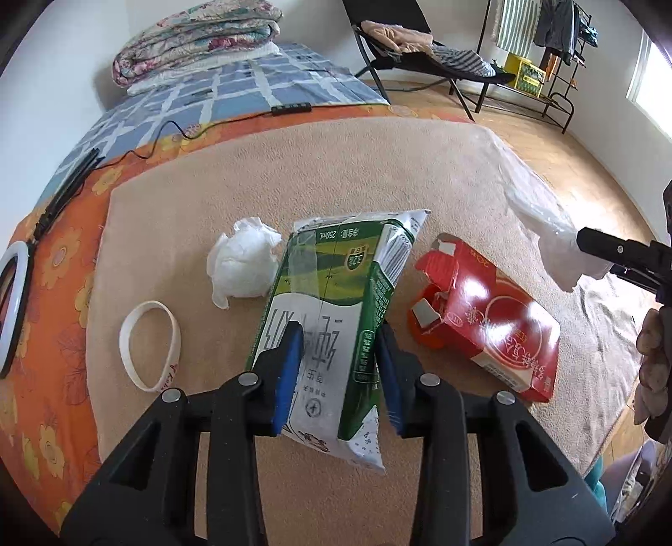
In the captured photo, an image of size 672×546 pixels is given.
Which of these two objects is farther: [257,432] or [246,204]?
[246,204]

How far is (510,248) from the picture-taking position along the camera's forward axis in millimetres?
232

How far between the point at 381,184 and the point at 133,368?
291 mm

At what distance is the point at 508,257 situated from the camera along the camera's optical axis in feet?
0.739

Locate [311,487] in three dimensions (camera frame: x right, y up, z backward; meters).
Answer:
(-0.015, -0.136, -0.115)

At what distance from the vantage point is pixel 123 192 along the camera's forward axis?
0.242 meters

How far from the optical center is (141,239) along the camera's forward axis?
0.207 metres

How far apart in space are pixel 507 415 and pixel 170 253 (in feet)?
0.831

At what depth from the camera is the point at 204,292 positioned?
0.601 feet

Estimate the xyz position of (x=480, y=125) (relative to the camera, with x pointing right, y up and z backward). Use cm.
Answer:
(28.9, 28.0, -40.7)

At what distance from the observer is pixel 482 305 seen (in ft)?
0.476

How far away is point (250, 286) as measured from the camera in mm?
169

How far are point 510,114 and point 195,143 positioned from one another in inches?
86.24

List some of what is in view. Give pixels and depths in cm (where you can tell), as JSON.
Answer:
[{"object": "crumpled white tissue", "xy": [241, 262], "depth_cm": 16.5}, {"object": "ring light", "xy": [10, 303]}, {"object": "red carton", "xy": [482, 315], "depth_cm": 14.1}, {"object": "folded quilt", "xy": [193, 40]}, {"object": "white band", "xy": [149, 346]}, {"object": "controller", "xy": [291, 109], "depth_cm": 37.0}]

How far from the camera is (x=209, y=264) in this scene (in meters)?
0.175

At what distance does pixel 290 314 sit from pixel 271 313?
14 millimetres

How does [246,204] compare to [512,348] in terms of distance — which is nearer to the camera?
[512,348]

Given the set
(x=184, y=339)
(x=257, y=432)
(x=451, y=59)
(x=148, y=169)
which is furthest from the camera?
(x=451, y=59)
